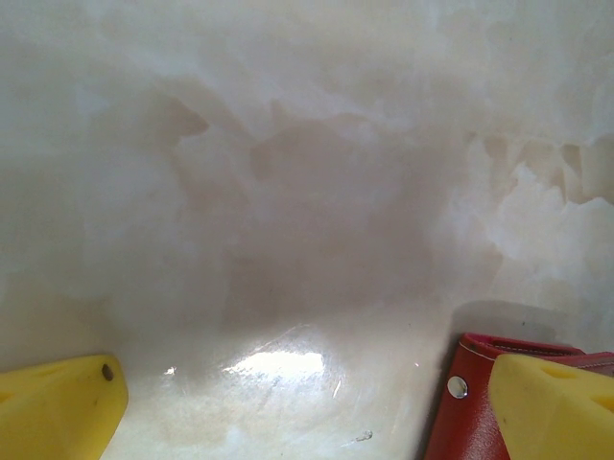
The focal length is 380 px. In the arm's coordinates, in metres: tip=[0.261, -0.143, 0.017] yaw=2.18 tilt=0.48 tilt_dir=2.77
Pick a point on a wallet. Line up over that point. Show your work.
Wallet: pixel (465, 433)
Going straight down, the gripper lands at: (285, 346)
Offset right in the image ≈ 0.056 m
Offset up in the image ≈ -0.034 m
Image right, in the arm's axes = (cos(yaw), sin(yaw)) = (cos(2.18), sin(2.18)) = (-0.572, 0.820)
Image up, in the arm's axes = (-sin(yaw), cos(yaw)) = (-0.820, -0.572)
Move = offset right × image right + offset up × image up = 0.056 × (-0.572, 0.820) + (-0.034) × (-0.820, -0.572) = (-0.004, 0.065) m
New position = tip + move = (0.261, -0.143) + (-0.004, 0.065) = (0.257, -0.078) m
Distance to move = √((-0.004)² + 0.065²) = 0.065 m
Lined up already (within 0.02 m)? 0.065 ≥ 0.02, so no
